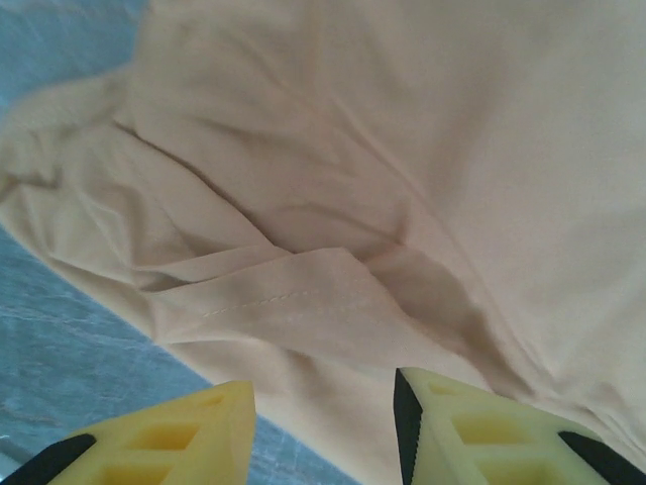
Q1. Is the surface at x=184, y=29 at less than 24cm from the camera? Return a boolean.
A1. True

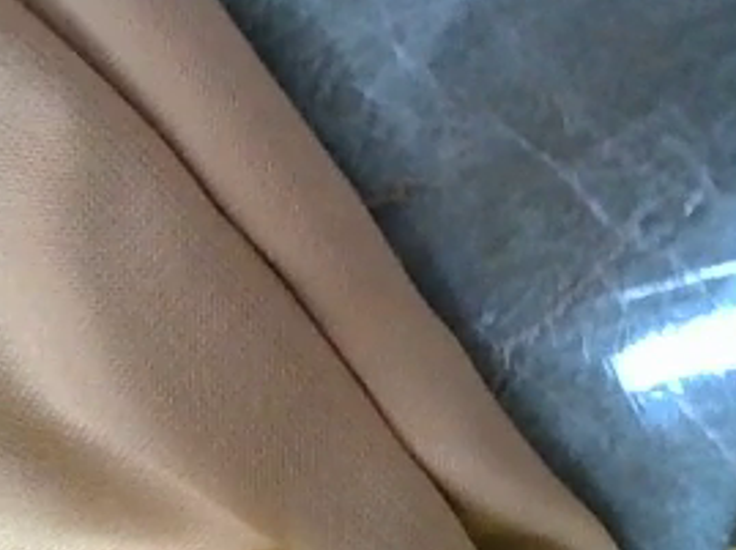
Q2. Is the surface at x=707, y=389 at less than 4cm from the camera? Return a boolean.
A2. False

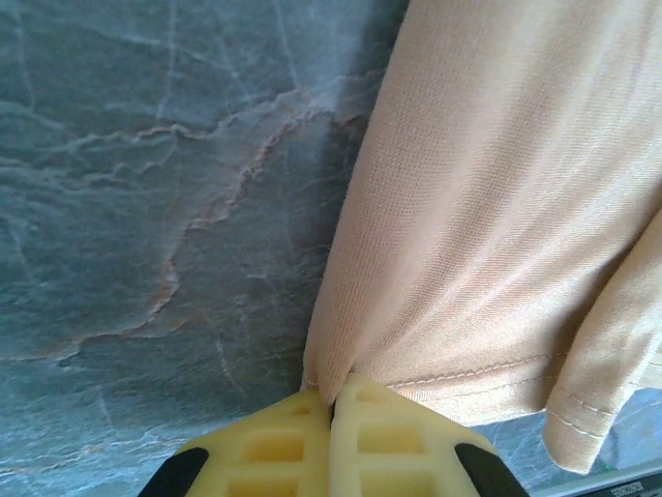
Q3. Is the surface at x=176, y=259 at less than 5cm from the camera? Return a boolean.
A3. False

